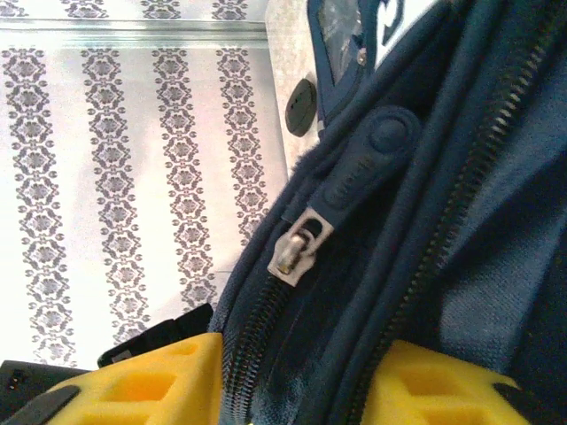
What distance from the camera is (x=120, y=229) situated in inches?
26.74

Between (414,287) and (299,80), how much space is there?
0.550 meters

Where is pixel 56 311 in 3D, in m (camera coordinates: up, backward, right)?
(-0.176, -0.638, -0.421)

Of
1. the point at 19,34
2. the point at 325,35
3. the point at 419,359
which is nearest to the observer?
the point at 419,359

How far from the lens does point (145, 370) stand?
0.070 meters

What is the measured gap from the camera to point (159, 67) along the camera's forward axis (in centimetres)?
72.2

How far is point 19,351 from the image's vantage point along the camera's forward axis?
0.620 metres

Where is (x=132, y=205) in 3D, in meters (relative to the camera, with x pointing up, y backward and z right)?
(0.021, -0.688, -0.300)

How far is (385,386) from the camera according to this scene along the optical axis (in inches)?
2.53

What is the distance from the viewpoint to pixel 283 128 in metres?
0.683

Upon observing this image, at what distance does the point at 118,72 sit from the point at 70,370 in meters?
0.639

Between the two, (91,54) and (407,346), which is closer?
(407,346)

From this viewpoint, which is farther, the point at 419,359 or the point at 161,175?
the point at 161,175

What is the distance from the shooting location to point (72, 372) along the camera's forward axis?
23.4cm

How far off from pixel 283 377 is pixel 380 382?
0.105ft

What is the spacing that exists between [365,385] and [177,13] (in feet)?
2.585

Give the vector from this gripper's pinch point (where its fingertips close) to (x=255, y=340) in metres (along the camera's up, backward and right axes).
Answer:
(0.003, 0.003, -0.008)

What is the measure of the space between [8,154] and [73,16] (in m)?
0.287

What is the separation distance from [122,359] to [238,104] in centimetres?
65.5

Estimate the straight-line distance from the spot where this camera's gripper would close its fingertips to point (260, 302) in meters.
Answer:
0.015

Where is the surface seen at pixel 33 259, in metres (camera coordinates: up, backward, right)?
(-0.080, -0.636, -0.462)

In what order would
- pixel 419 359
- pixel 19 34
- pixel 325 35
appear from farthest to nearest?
1. pixel 19 34
2. pixel 325 35
3. pixel 419 359

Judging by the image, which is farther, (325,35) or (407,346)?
(325,35)

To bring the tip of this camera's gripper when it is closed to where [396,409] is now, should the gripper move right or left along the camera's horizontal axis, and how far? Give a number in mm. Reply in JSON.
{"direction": "right", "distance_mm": 18}

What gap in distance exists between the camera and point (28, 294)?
629 mm

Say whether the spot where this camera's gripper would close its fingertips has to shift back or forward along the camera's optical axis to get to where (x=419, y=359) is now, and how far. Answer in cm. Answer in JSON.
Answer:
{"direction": "back", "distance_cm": 2.1}

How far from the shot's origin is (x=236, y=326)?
91mm
